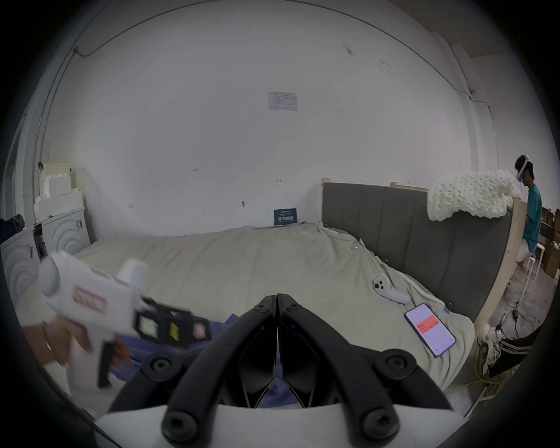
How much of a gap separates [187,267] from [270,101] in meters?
1.231

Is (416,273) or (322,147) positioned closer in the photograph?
(416,273)

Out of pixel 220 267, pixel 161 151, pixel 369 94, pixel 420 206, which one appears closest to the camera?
pixel 420 206

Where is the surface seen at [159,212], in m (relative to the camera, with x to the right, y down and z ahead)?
(-0.944, -0.091, 1.068)

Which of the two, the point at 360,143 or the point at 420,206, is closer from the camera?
the point at 420,206

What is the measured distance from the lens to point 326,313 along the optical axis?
385 mm

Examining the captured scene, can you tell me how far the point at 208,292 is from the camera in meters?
0.475

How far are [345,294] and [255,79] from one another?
4.825 feet

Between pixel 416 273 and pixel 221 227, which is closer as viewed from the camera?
pixel 416 273

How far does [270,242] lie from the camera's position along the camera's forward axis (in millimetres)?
873

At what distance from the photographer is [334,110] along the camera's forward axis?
1.125m

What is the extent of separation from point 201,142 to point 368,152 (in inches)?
54.63

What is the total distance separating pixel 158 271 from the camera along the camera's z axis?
0.568 meters

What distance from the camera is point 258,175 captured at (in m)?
1.163

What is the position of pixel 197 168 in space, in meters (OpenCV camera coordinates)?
(-0.600, -0.405, 1.060)

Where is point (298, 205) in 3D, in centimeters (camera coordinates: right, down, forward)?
(14.1, -14.5, 127.6)

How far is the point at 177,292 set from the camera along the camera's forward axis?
45.7 centimetres

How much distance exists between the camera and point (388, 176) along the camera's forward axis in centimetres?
137.2

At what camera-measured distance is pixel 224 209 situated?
3.848 ft

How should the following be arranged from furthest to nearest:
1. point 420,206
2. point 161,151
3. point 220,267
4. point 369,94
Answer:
point 369,94, point 161,151, point 220,267, point 420,206

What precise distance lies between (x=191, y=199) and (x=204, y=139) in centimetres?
44.9

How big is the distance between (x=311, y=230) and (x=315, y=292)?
0.577 m

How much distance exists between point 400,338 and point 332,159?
4.145ft
